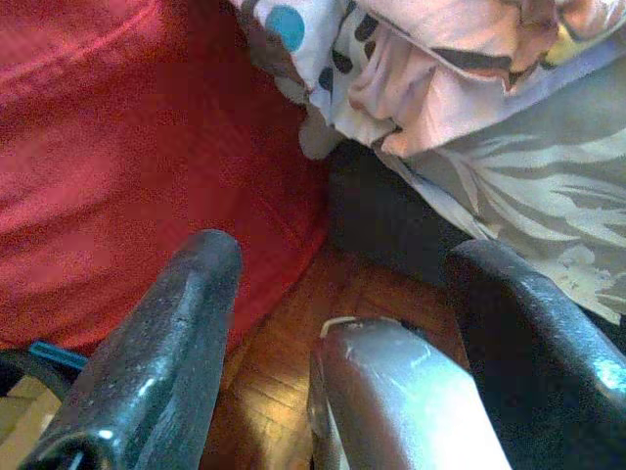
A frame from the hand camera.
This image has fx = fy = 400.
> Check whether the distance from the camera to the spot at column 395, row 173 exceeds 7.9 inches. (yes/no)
yes
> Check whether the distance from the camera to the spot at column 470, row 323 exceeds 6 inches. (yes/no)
no
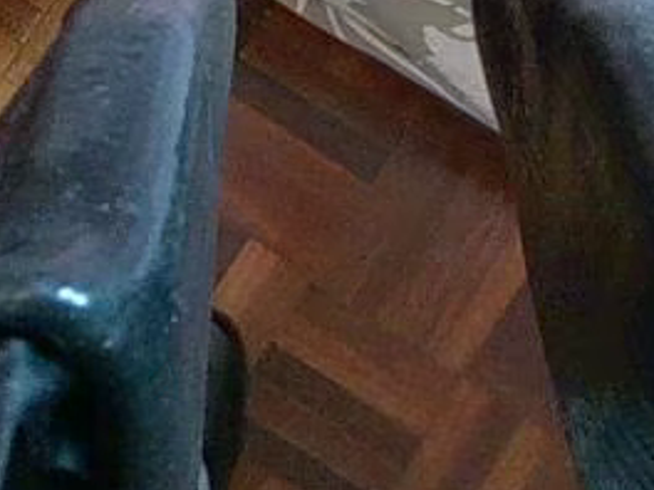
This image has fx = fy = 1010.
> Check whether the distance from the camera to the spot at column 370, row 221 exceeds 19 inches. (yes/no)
yes
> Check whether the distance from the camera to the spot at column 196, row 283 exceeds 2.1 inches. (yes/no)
yes
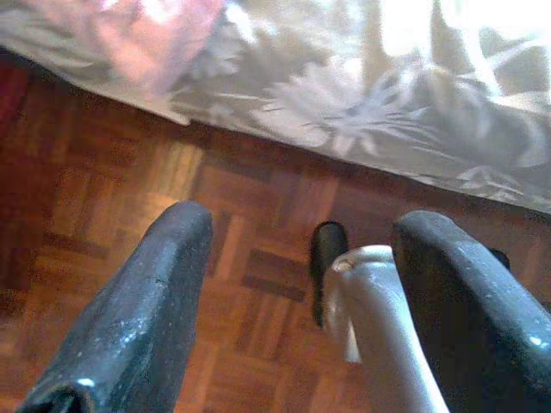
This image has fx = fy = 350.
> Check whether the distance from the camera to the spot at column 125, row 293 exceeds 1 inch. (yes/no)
yes
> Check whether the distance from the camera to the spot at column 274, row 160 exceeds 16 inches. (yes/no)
yes
